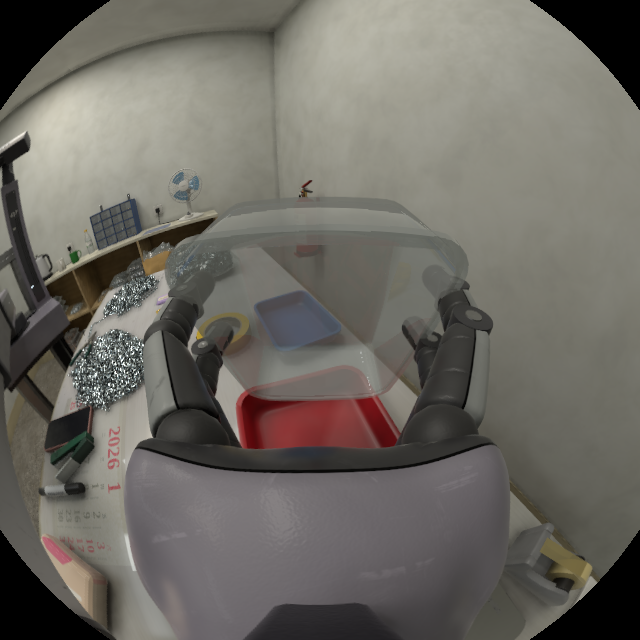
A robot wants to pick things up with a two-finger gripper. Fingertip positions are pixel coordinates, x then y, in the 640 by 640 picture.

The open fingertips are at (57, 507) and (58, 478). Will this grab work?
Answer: Yes

